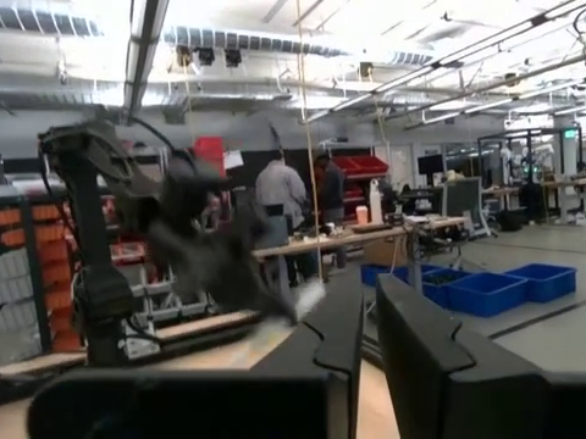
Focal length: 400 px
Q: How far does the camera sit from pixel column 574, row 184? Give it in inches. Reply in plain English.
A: The distance from the camera to pixel column 574, row 184 is 197.2in.
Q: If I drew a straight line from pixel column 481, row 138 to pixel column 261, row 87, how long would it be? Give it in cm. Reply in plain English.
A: The straight-line distance between pixel column 481, row 138 and pixel column 261, row 87 is 301.6cm.
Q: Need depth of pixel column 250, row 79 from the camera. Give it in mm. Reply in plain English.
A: The depth of pixel column 250, row 79 is 4603mm.
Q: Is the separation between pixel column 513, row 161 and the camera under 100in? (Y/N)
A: N.
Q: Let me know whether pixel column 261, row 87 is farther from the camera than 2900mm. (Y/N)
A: Y.
